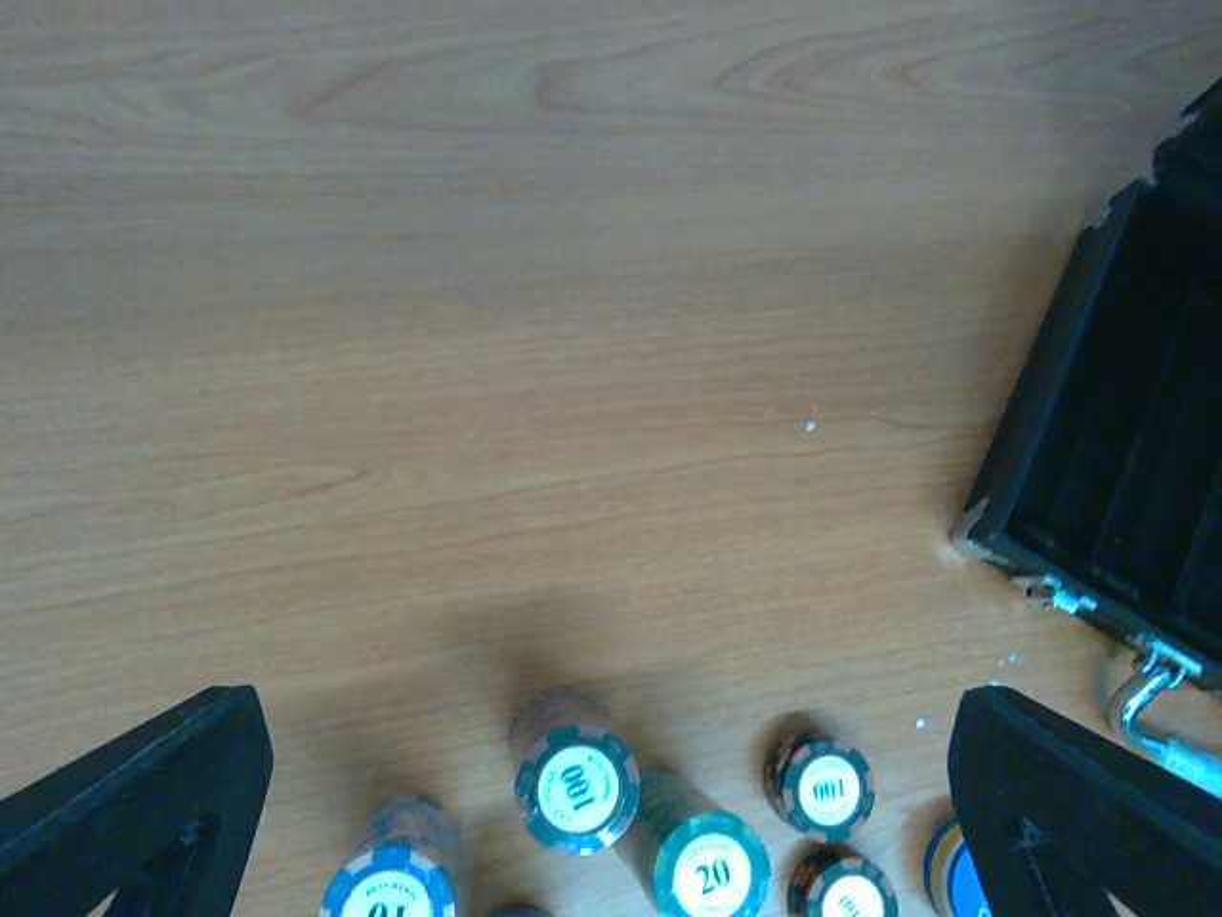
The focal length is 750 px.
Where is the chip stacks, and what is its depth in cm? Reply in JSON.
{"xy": [577, 784], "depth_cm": 23.6}
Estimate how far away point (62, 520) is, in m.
0.29
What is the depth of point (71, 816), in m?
0.06
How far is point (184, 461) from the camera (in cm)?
29.8
